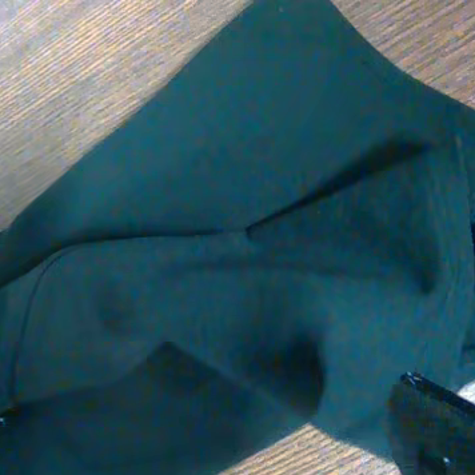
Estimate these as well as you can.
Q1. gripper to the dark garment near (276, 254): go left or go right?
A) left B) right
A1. B

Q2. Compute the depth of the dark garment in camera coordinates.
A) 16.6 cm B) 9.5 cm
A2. A

